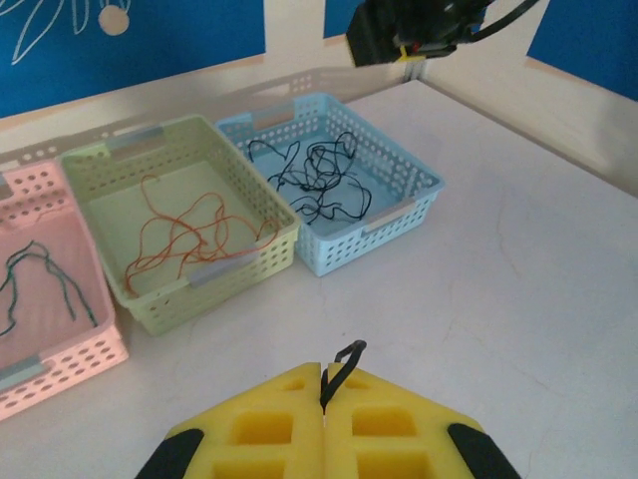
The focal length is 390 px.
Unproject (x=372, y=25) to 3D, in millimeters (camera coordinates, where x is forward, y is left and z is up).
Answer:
(373, -50, 204)

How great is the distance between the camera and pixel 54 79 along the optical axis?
0.51 meters

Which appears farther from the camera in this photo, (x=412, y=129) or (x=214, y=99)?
(x=412, y=129)

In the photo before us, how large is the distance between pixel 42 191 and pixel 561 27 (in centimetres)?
84.9

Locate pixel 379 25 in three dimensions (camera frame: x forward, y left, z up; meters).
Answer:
(0.366, -0.056, 0.201)

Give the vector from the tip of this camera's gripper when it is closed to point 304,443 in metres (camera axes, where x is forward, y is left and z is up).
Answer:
(-0.034, 0.004, 0.003)

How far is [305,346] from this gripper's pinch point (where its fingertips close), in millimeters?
356

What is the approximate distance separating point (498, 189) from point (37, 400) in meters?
0.68

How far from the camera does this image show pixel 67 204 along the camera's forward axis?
1.791 feet

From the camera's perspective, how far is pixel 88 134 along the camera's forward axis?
0.57 m

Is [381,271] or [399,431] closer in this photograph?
[399,431]

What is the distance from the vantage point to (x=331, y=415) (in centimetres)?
6.8

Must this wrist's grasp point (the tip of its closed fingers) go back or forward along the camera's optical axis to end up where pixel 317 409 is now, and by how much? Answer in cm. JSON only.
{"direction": "back", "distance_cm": 2.4}

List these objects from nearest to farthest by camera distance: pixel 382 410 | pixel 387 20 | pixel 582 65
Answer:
pixel 382 410, pixel 387 20, pixel 582 65

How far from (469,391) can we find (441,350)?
51 mm

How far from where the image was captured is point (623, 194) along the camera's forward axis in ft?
2.16

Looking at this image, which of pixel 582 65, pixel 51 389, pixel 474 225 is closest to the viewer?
pixel 51 389

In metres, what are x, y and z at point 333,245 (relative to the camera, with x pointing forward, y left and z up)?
(0.462, -0.016, -0.008)

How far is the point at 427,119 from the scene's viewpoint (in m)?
0.79

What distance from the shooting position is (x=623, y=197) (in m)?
0.65

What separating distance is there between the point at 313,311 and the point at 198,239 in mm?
189

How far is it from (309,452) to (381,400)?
0.02m

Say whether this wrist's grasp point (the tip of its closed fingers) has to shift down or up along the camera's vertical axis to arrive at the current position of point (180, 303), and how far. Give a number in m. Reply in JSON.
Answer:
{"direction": "down", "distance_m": 0.034}

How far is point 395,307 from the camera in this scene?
48.0 cm

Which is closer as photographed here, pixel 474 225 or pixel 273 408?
pixel 273 408

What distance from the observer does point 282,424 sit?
0.240 ft

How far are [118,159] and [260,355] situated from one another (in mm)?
356
